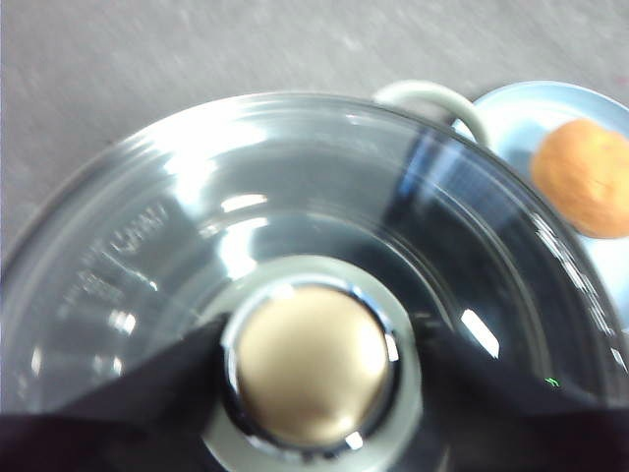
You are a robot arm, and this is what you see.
What is the lateral distance, with direction, from the gripper tips to the light-blue plate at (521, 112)?
=> 15.9 centimeters right
Would the hand remain short of the light-blue plate following a 44 centimeters forward move along its axis? Return a boolean.
=> false
From the gripper's perspective, how far above or below its aim is the light-blue plate?
=> 3.9 centimeters up
